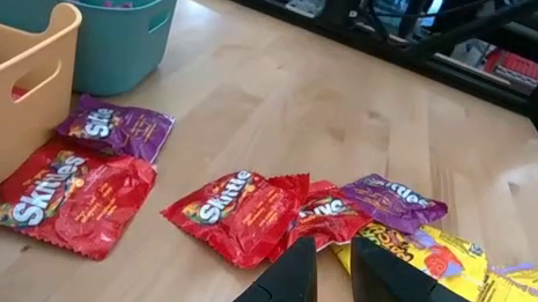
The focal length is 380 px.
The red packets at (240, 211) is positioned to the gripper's left.
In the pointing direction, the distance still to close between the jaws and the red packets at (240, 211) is 12.4 cm.
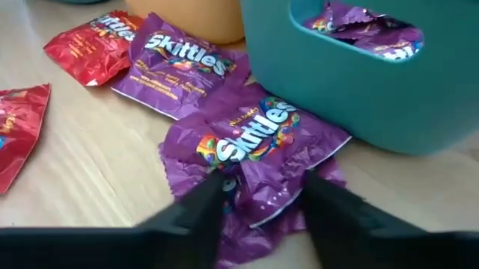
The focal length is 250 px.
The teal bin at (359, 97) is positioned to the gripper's right.
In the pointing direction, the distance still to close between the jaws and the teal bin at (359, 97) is 1.2 cm.
